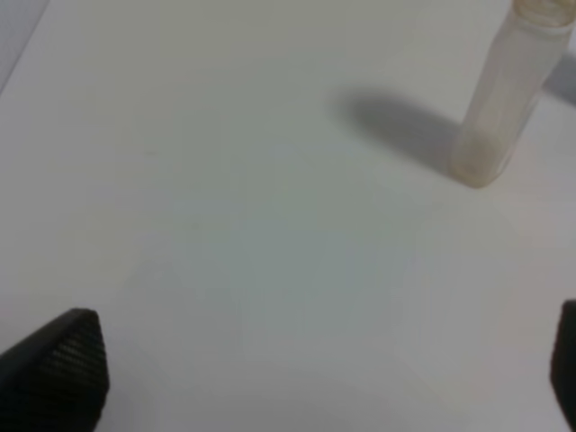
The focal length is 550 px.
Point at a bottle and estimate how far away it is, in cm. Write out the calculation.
Location: (504, 100)
Edges: (481, 73), (536, 100)
Size in pixels = √((536 - 481)² + (100 - 73)²) = 61 px
Physical size ≈ 3.9 cm
Depth = focal length × physical size / size in pixels = 550 × 3.9 / 61 = 35.2 cm
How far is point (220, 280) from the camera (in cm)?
34.3
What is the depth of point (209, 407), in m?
0.29
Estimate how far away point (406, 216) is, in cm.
37.9
